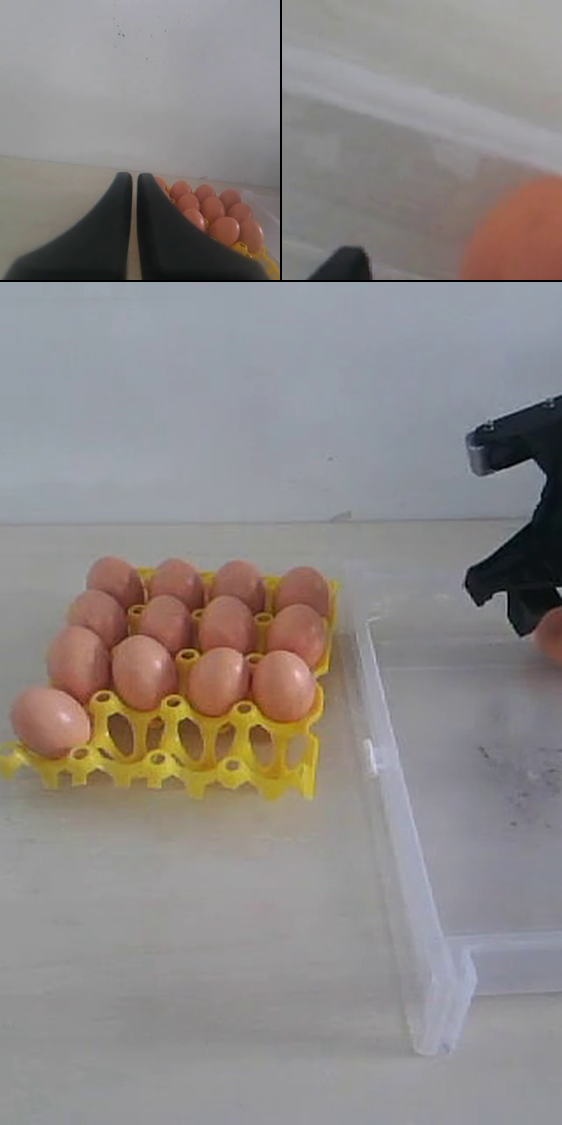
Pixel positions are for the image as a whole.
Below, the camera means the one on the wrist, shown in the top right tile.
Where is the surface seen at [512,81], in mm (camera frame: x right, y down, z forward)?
(23, -15, 170)

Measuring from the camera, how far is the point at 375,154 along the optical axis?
17.0cm

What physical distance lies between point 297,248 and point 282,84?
0.132 ft

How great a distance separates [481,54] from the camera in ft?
0.56

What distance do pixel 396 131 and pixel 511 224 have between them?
0.156ft

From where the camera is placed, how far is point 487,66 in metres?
0.17

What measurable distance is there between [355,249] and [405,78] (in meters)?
0.06

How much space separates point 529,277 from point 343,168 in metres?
0.06

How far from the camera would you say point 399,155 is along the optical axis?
0.557 ft

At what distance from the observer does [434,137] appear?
6.68 inches

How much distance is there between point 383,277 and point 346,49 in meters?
0.06

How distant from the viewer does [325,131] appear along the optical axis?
6.67 inches

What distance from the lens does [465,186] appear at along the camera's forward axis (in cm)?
17.0

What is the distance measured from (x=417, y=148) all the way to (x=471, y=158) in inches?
0.55

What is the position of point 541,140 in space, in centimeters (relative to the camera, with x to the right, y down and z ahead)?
(3.1, 0.0, 17.0)

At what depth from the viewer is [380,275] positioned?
170 mm

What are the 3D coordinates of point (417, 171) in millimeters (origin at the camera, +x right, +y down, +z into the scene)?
(-1, 8, 170)

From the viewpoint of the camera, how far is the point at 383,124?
0.17 m
